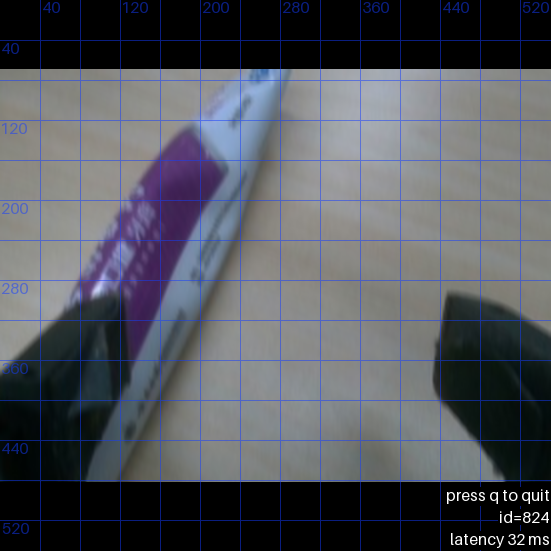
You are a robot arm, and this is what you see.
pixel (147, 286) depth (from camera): 119 mm.
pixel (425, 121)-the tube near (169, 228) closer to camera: The tube near (169, 228).
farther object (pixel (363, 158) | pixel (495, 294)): Pixel (363, 158).
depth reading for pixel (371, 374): 137 mm.
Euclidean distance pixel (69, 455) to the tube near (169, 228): 79 mm.
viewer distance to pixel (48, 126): 191 mm.
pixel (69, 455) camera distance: 63 mm.
